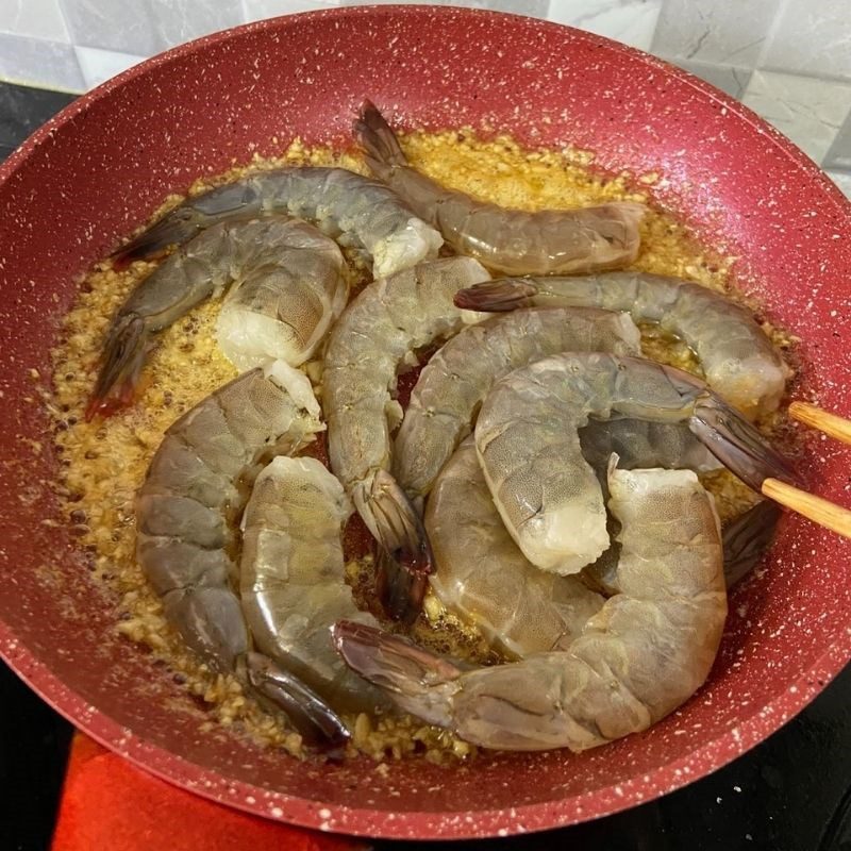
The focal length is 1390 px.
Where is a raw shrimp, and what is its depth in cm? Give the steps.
Pixel: (605, 650)
Opposite edges: (427, 720), (720, 564)
Size in pixels = sqrt((720 - 427)**2 + (720 - 564)**2) = 332 px
True size ~ 9.0 cm
Depth = focal length * true size / size in pixels = 1390 * 9.0 / 332 = 37.7 cm
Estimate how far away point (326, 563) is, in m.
0.41
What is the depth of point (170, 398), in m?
0.46
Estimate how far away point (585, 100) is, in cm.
51.9
